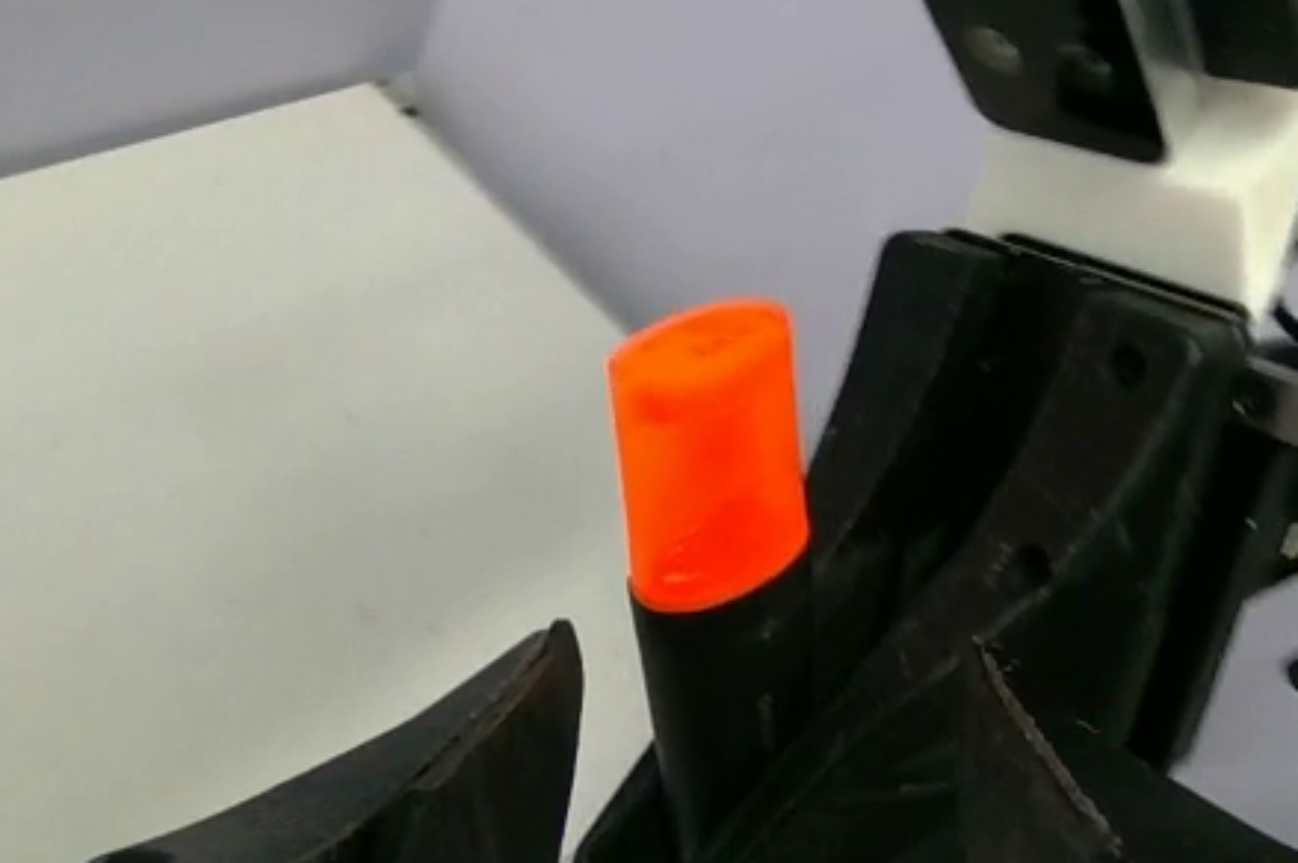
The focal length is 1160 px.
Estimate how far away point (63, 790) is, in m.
0.469
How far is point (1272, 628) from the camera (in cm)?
75.6
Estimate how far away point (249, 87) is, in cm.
71.8
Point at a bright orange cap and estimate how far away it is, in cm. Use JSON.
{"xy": [705, 400], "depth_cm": 13.2}
